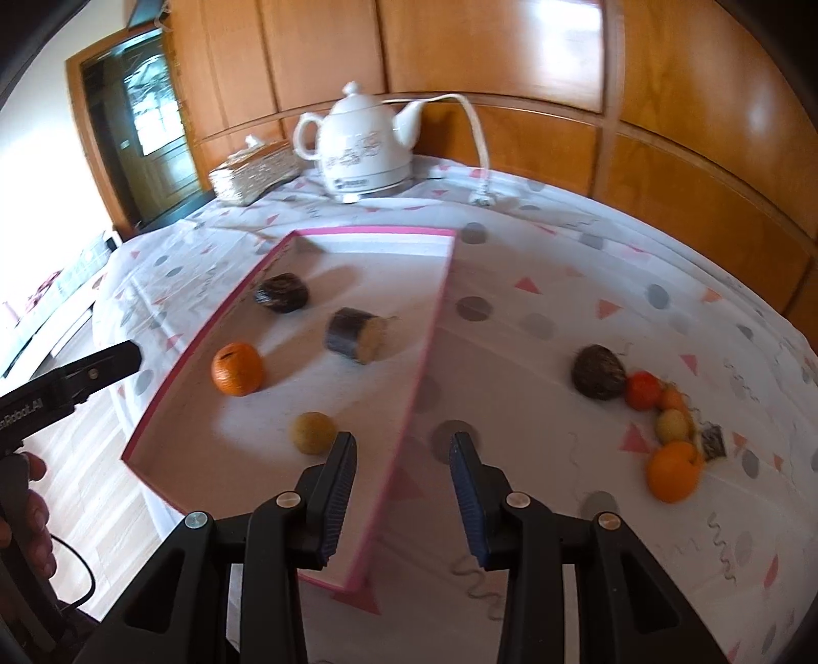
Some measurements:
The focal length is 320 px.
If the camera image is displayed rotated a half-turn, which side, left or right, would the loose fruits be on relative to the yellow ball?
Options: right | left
left
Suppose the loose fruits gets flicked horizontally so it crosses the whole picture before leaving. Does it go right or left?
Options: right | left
left
